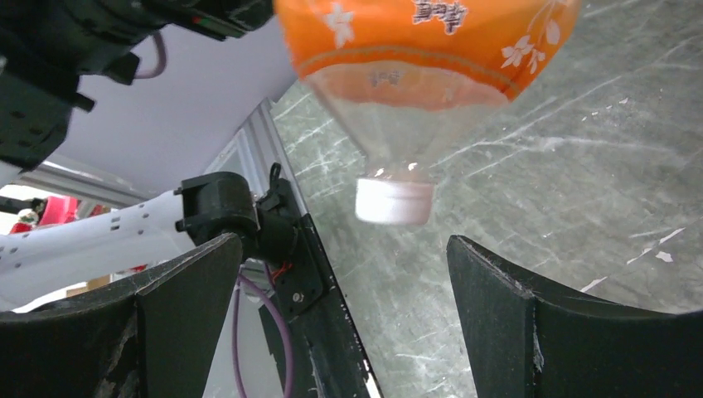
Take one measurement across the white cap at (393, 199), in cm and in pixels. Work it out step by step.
True span ~ 1.7 cm
Opposite edges: (391, 224), (395, 180)
Apparent span = sqrt((395 - 391)**2 + (224 - 180)**2) = 44 px
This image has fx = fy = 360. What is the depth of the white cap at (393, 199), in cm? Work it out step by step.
Distance from the camera = focal length * true span / apparent span = 360 * 1.7 / 44 = 13.9 cm
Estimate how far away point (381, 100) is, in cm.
12.1
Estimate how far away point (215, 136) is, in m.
0.670
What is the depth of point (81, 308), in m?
0.072
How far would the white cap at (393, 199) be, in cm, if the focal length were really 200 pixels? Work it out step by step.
Distance from the camera = focal length * true span / apparent span = 200 * 1.7 / 44 = 7.7 cm
